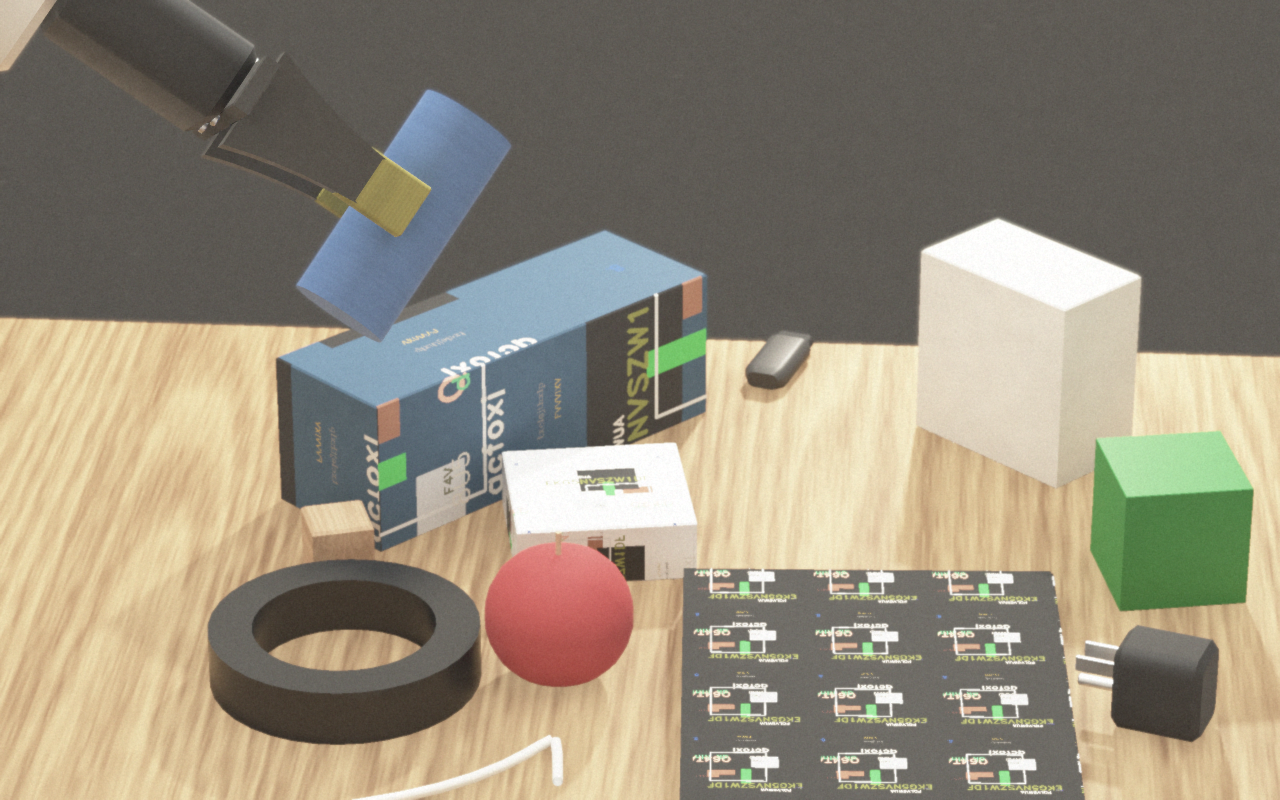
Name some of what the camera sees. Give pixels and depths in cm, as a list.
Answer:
- plug [1156,681]: 174.7 cm

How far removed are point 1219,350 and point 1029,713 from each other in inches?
96.75

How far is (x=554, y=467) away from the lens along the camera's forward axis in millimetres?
1914

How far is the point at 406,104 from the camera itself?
4.711m

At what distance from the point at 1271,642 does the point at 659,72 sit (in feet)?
9.870

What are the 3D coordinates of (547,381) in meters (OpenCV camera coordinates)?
(-0.041, -0.008, 1.940)

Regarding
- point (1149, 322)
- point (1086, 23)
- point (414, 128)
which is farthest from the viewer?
point (1086, 23)

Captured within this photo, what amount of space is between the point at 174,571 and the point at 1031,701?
15.15 inches

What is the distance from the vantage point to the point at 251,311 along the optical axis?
424.3cm

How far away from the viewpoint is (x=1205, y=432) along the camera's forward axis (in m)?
1.883

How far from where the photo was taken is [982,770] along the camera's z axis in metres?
1.708

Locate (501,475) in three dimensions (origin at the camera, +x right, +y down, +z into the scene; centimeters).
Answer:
(-6.2, 3.4, 193.9)

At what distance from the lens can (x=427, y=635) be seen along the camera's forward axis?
181.9 cm

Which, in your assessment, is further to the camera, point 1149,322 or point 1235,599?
point 1149,322

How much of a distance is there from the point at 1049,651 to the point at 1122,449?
0.391ft

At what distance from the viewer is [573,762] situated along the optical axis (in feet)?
5.722

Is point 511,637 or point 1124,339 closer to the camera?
point 511,637

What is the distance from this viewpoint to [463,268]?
4332 mm
